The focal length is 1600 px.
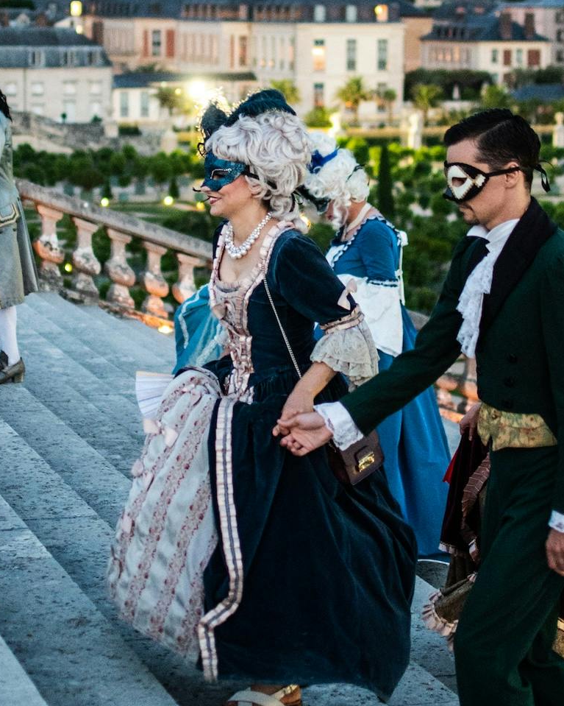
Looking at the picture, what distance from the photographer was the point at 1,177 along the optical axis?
6.87 m

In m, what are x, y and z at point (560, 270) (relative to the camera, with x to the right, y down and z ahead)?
(0.55, -0.16, 3.17)

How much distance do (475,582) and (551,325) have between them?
1.74 ft

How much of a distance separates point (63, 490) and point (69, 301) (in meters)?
5.26

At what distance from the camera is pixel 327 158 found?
530 cm

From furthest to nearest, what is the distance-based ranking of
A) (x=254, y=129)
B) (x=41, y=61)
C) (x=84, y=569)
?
(x=41, y=61) → (x=84, y=569) → (x=254, y=129)

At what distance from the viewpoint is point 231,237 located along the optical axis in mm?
3890

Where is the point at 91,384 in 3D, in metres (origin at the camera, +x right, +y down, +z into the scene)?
(-0.87, 0.15, 7.34)

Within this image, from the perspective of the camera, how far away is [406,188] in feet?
170

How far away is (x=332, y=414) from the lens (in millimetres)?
3512

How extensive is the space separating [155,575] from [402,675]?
0.66 meters

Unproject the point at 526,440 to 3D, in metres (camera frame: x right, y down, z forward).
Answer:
(0.49, 0.18, 3.26)

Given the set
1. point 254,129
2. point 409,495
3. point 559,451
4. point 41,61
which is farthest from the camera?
point 41,61

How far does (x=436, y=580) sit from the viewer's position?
16.8 ft

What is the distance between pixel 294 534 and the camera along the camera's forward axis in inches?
139

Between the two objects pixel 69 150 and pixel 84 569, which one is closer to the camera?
pixel 84 569

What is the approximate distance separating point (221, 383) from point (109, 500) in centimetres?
141

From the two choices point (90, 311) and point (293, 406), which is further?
point (90, 311)

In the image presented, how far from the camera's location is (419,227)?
36024 mm

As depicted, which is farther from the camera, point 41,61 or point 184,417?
point 41,61

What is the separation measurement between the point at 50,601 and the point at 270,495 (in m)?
0.79

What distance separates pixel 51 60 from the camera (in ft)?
221

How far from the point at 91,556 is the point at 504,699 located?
5.53ft
